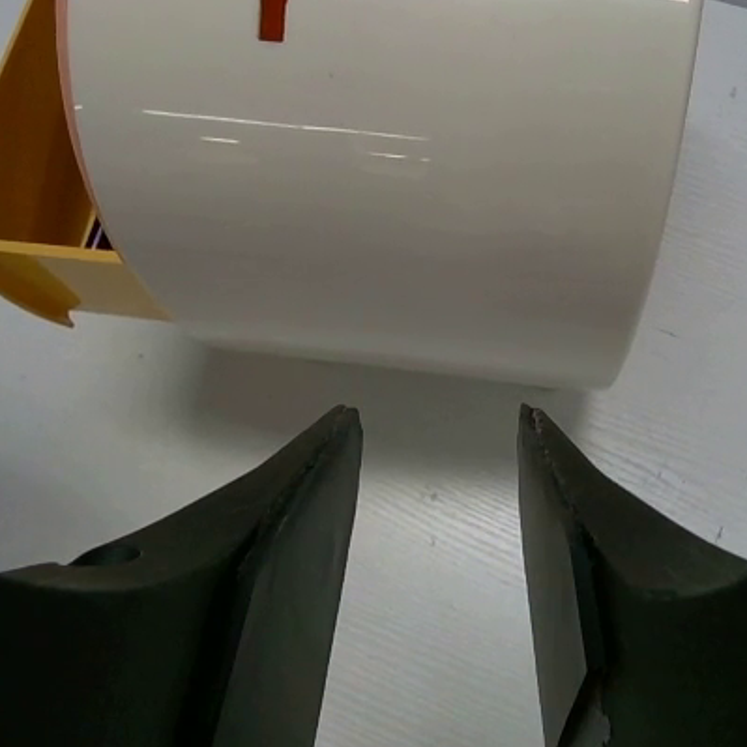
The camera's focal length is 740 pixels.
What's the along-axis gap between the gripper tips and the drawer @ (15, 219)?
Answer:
5.4 in
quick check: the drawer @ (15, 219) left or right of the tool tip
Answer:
left
